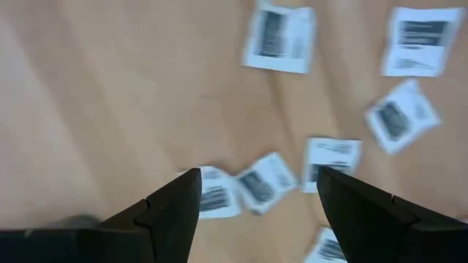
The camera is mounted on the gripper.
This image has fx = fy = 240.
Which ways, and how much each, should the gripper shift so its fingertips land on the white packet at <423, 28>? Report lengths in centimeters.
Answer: 15 cm right, 7 cm up, 12 cm forward
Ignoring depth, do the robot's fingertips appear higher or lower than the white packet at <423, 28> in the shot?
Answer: lower
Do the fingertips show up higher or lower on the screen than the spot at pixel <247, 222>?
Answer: higher
